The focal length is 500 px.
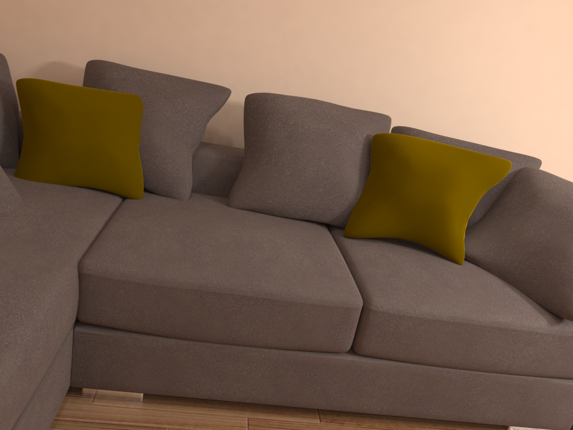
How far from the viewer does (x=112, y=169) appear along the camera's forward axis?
2231 mm

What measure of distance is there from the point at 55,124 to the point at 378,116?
1.56 m

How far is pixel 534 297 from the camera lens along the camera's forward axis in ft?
6.62

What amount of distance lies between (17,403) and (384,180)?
5.52 ft

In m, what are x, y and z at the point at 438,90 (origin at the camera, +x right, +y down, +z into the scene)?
(0.92, -0.75, 3.00)

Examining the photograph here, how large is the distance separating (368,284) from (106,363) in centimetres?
100

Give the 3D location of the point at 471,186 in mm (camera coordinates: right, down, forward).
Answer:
(830, -129, 2226)

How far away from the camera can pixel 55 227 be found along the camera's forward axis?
1798 millimetres

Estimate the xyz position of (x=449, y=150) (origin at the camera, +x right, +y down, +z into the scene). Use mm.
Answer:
(771, -303, 2344)

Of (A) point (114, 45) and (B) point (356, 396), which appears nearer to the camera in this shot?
(B) point (356, 396)

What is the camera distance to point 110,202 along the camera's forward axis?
2195mm

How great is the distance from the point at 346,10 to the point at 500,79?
104 cm

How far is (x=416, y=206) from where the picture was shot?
221 centimetres

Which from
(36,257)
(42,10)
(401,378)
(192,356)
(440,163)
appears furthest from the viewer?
(42,10)

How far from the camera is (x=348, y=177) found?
2.37 m

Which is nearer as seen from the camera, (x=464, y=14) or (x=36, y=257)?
(x=36, y=257)

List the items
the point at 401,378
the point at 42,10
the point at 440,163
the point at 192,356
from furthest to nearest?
the point at 42,10 → the point at 440,163 → the point at 401,378 → the point at 192,356

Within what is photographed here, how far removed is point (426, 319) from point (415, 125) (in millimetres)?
1588

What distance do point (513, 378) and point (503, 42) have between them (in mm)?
1974

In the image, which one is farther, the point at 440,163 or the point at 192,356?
the point at 440,163

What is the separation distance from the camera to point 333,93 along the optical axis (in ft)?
9.68

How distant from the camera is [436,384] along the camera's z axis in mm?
1932

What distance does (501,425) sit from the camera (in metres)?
2.12
